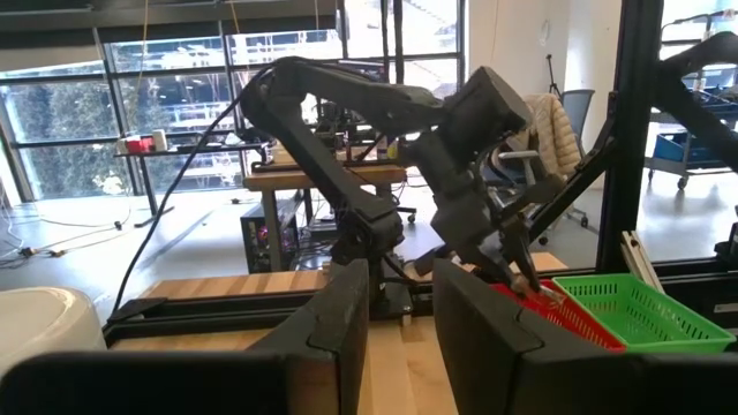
### I wonder if point x=578, y=55 is further away from the camera than point x=269, y=204.
Yes

### Say the depth of point x=443, y=120. (Unit: feet)
Approximately 1.3ft

### Depth check: which is nearer the camera, point x=502, y=382 or point x=113, y=129?
Point x=502, y=382

### From the camera's viewpoint, is point x=68, y=170 closer in than point x=63, y=379?
No

### How far would I have to move to get from point x=113, y=129 to point x=63, y=379 in a straight line in feet?
Approximately 17.3ft

